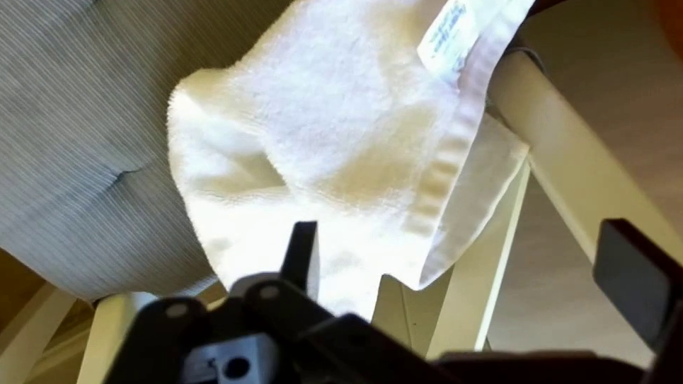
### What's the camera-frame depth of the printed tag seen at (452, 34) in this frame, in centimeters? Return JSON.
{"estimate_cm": 25.3}

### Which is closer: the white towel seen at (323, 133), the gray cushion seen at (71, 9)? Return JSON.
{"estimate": "white towel"}

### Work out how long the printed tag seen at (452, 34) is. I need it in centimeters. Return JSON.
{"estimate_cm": 4.1}

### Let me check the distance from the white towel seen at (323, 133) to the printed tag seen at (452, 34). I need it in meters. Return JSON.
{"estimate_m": 0.079}

